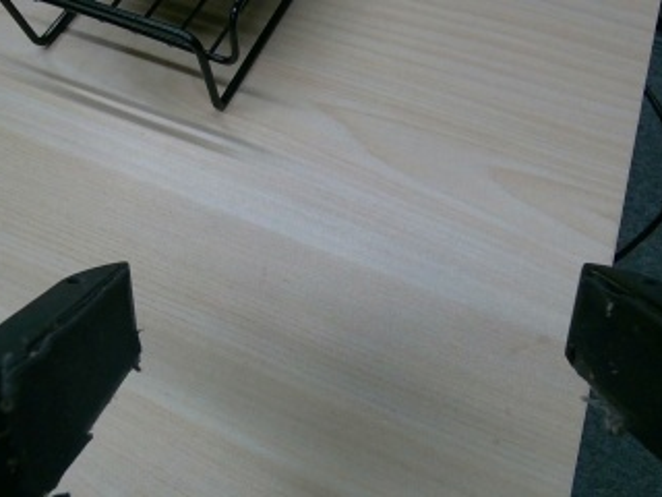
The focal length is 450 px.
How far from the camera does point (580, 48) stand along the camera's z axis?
0.774 ft

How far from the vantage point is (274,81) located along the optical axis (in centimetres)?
22.4

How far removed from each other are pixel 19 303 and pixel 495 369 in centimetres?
19.2

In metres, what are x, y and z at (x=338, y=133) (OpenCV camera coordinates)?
(0.003, -0.054, 0.213)

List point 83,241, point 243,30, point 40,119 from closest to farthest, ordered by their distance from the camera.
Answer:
point 83,241 → point 40,119 → point 243,30

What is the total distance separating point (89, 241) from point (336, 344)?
115mm

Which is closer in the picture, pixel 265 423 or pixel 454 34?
pixel 265 423

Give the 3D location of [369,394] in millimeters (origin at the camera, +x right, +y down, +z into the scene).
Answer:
(14, 55, 169)

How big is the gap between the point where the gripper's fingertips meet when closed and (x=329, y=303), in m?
0.071

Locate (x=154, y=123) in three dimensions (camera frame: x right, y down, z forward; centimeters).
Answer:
(-8.6, -6.1, 21.4)

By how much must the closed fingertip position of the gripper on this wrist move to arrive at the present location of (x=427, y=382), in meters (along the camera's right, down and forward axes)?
(0.032, 0.044, 0.059)

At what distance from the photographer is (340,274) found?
18.7cm

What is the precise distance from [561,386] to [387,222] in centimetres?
9.2

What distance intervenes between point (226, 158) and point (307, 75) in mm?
61

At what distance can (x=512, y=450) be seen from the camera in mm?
163

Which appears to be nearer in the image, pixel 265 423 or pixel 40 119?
pixel 265 423

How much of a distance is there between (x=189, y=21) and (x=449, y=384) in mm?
222

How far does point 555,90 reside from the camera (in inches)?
8.86

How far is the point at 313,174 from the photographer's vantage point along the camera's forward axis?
20.5 cm

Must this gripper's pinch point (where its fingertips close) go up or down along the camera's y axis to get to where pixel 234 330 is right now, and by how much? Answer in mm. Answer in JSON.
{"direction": "down", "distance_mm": 26}

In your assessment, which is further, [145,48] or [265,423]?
[145,48]

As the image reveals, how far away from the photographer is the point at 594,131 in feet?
0.710

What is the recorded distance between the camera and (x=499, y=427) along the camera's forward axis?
166mm

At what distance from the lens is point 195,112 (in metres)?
0.216

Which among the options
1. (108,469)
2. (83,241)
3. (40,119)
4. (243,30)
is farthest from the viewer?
(243,30)

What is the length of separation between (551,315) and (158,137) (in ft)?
0.623

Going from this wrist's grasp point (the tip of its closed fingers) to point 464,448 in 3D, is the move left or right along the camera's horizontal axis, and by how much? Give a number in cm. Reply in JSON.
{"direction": "right", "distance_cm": 4.4}
